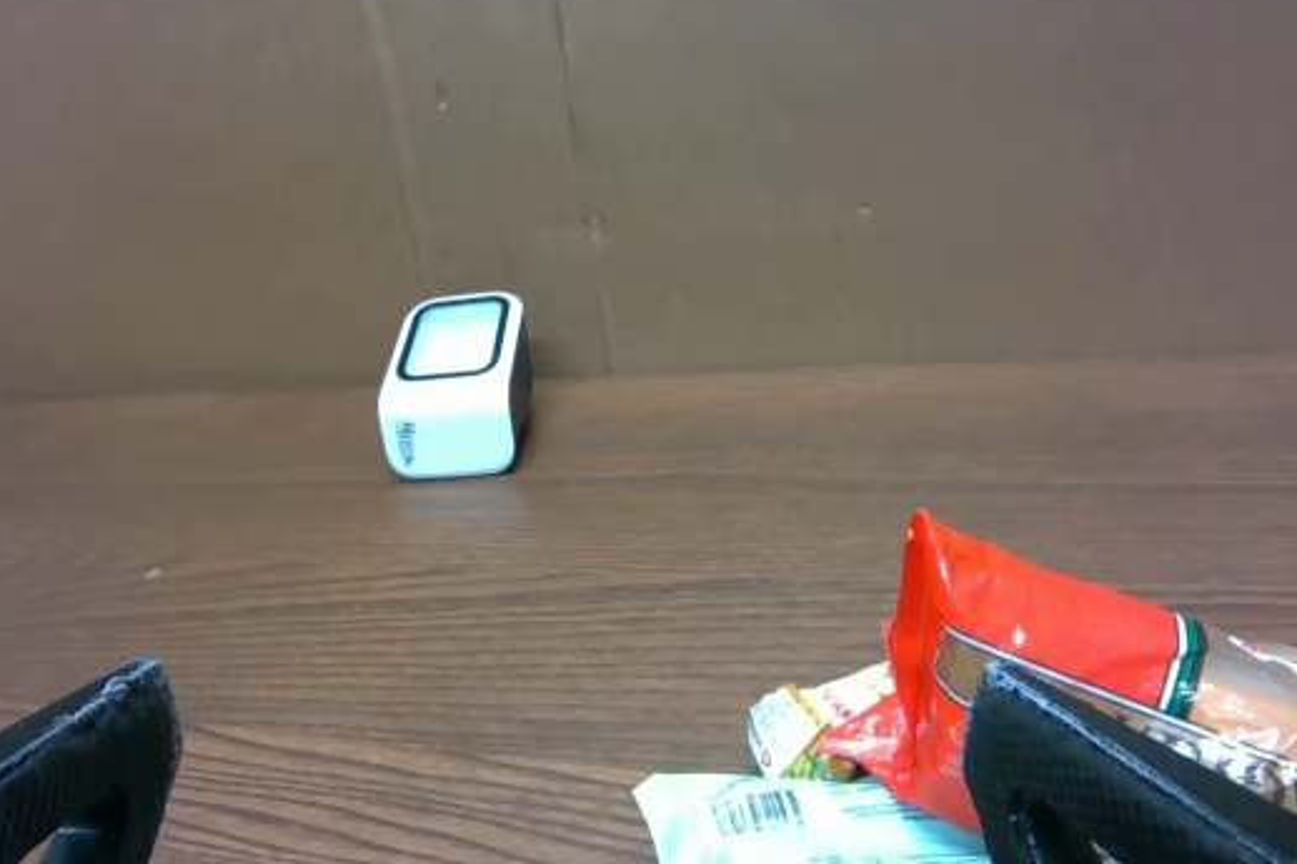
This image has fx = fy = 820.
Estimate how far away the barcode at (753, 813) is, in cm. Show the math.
Actual span ≈ 2.2 cm
Endpoints: (716, 820), (797, 806)
Span in the image = √((797 - 716)² + (820 - 806)²) = 82 px
Depth = focal length · actual span / span in the image = 820 · 2.2 / 82 = 22.0 cm
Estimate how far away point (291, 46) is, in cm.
61.8
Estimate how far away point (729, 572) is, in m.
0.41
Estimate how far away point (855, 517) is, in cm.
43.4
